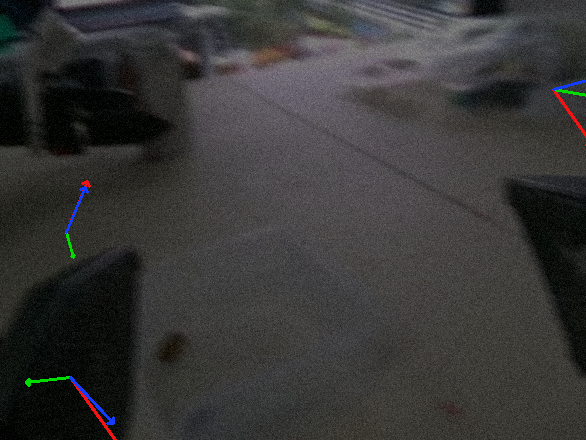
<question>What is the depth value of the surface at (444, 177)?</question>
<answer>The surface at (444, 177) sits 44.3 cm from the camera.</answer>
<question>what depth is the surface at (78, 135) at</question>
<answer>In camera coordinates, the surface at (78, 135) has a depth of 44.8 cm.</answer>
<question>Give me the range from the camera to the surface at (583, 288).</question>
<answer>The depth of the surface at (583, 288) is 7.9 cm.</answer>
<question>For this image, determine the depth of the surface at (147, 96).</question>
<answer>In this image, the depth of the surface at (147, 96) is roughly 47.8 cm.</answer>
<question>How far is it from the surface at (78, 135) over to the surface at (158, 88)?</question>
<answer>The actual distance between the surface at (78, 135) and the surface at (158, 88) is close to 8.0 cm.</answer>
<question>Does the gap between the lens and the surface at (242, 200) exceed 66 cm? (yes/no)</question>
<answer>no</answer>
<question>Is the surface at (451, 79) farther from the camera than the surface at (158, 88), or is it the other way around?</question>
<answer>Of the pair the surface at (451, 79) and the surface at (158, 88), the one farther out is the surface at (451, 79).</answer>
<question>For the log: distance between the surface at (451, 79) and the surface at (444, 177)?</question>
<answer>The distance of the surface at (451, 79) from the surface at (444, 177) is about 18.1 cm.</answer>
